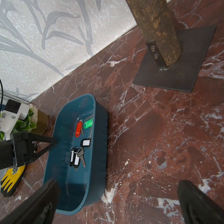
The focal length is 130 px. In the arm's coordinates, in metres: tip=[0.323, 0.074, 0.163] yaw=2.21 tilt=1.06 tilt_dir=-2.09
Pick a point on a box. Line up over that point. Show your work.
Box: pixel (66, 186)
Spot straight below the gripper: (173, 182)
Gap right in the image ≈ -0.285 m
Gap up in the image ≈ -0.013 m
Image right, in the arm's axes = (cos(yaw), sin(yaw)) = (cos(2.21), sin(2.21)) = (-0.597, 0.803)
Image up, in the arm's axes = (-sin(yaw), cos(yaw)) = (-0.803, -0.597)
Move = gap right × image right + gap up × image up = -0.285 × (-0.597, 0.803) + (-0.013) × (-0.803, -0.597) = (0.181, -0.221) m
Target = tip + move = (0.323, 0.074) + (0.181, -0.221) = (0.504, -0.147) m
Length of the move = √(0.181² + (-0.221)²) = 0.286 m
Lined up to begin with (within 0.02 m)? 0.286 ≥ 0.02, so no
